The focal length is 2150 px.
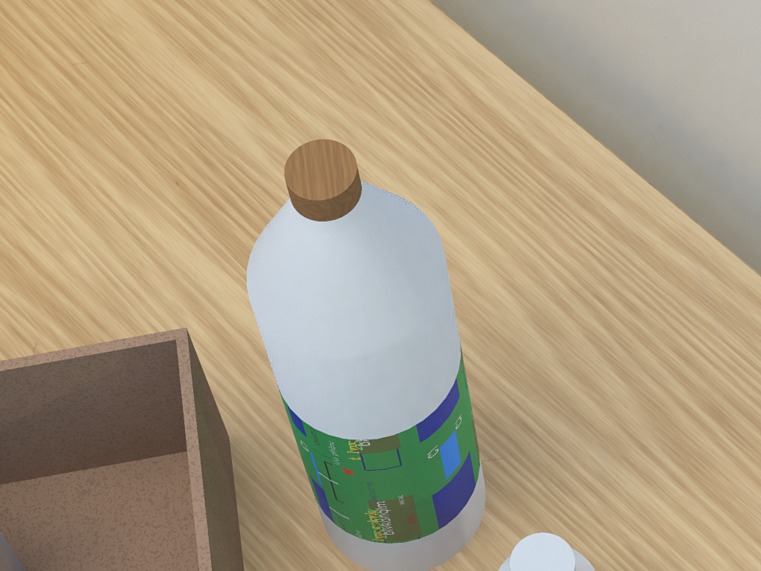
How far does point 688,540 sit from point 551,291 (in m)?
0.17

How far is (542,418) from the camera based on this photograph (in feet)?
3.78

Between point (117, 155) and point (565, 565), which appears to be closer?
point (565, 565)

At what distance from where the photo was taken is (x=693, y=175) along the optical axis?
4.139 ft

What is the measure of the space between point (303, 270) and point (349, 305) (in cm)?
2.5

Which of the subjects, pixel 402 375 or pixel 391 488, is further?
pixel 391 488

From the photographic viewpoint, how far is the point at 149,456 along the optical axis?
3.817 feet

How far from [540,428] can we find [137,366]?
0.728 ft

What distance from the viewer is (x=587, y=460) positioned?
3.731ft

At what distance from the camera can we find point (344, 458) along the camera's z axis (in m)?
1.00

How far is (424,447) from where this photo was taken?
39.65 inches

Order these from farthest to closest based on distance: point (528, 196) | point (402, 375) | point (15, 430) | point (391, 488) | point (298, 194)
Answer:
1. point (528, 196)
2. point (15, 430)
3. point (391, 488)
4. point (402, 375)
5. point (298, 194)

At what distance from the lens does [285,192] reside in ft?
4.10

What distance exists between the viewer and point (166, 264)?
1232 millimetres

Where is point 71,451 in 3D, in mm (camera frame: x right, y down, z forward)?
(-165, 89, 1147)

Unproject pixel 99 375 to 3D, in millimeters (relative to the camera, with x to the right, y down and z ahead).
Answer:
(-142, 45, 1084)

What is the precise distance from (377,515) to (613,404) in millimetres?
167
